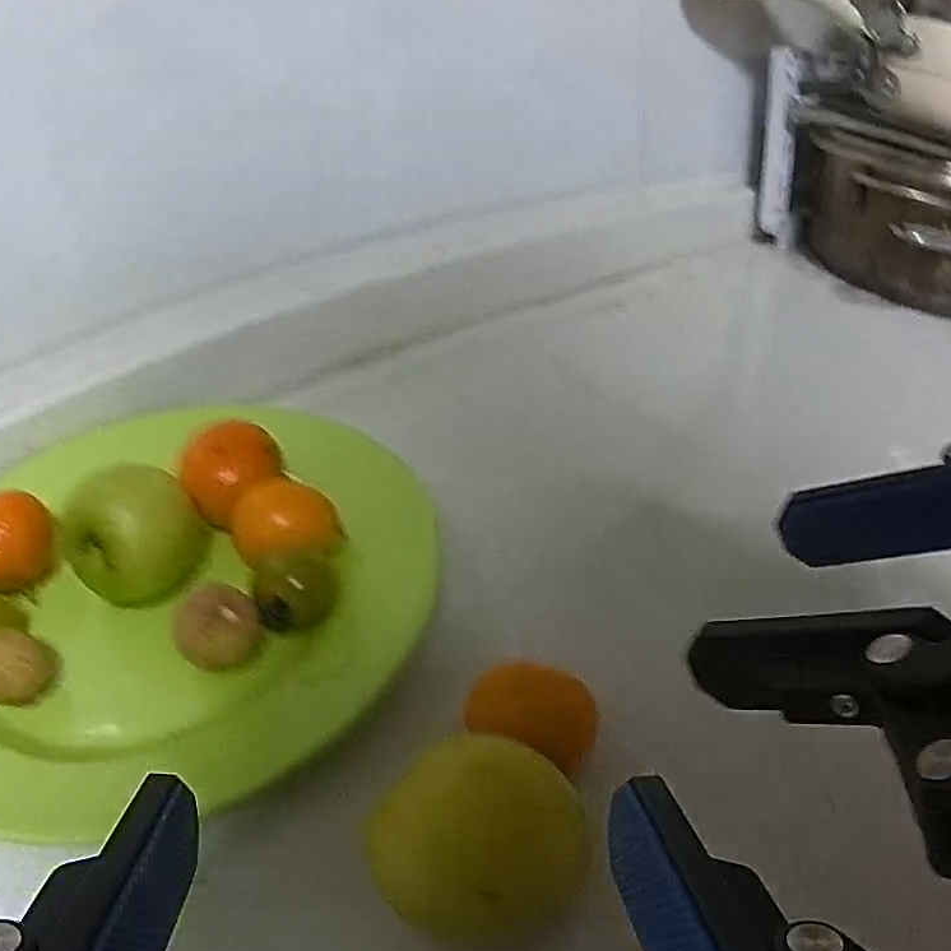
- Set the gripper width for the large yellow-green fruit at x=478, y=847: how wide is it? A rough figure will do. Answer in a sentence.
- Measured across, the large yellow-green fruit at x=478, y=847 comes to 5cm.
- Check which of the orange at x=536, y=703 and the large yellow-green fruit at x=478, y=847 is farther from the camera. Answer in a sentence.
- Between the orange at x=536, y=703 and the large yellow-green fruit at x=478, y=847, the one lying at greater depth is the orange.
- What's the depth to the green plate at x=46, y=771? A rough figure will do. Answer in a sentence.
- From the viewpoint of this photo, the green plate at x=46, y=771 is 21cm away.
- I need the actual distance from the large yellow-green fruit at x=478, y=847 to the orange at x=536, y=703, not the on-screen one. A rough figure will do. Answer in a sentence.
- The actual distance between the large yellow-green fruit at x=478, y=847 and the orange at x=536, y=703 is close to 6cm.
